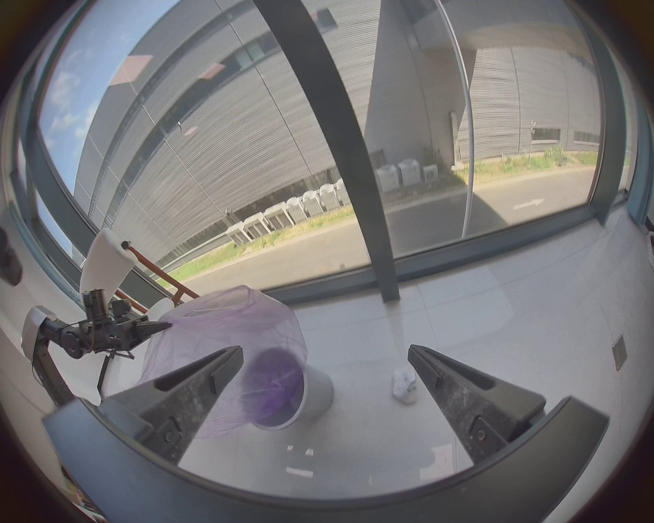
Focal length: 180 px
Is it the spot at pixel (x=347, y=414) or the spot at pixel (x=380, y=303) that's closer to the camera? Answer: Going with the spot at pixel (x=347, y=414).
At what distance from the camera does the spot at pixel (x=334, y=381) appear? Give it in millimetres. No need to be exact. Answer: Roughly 537 mm.
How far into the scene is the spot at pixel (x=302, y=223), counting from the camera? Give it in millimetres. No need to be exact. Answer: Close to 622 mm.
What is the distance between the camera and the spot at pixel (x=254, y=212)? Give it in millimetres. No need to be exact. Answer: 600 mm, roughly.
